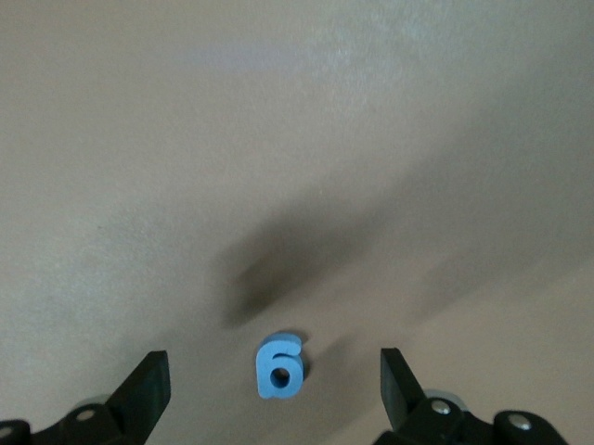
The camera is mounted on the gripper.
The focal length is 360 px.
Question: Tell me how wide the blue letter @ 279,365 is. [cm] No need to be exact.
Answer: about 2 cm

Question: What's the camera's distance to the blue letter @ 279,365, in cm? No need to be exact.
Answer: about 18 cm

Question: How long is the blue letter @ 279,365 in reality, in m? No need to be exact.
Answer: about 0.03 m

